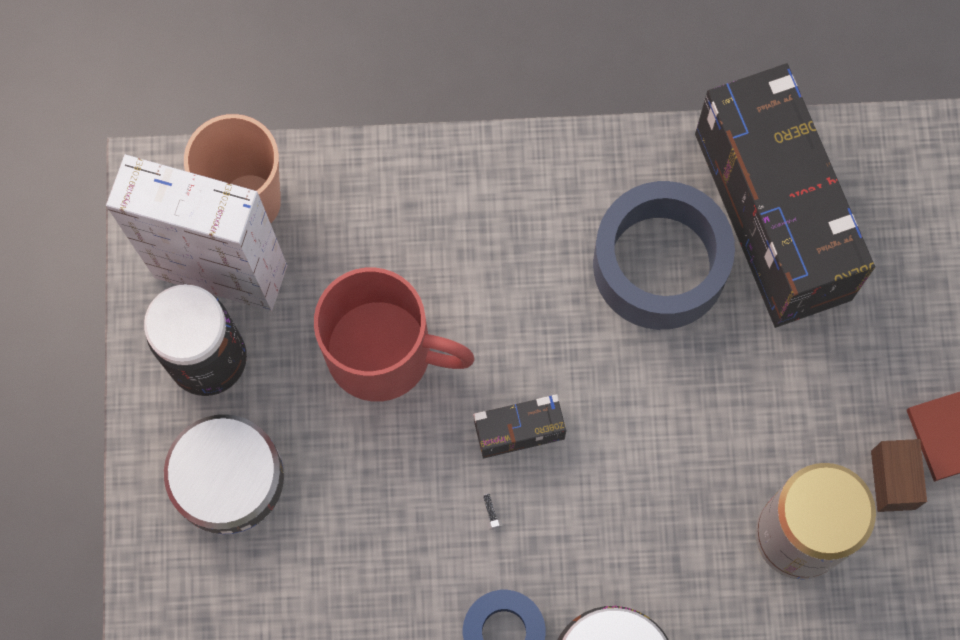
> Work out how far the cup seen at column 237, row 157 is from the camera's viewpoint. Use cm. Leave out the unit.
139
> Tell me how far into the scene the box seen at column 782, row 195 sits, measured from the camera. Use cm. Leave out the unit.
131
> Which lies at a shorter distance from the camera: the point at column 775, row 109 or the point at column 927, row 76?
point at column 775, row 109
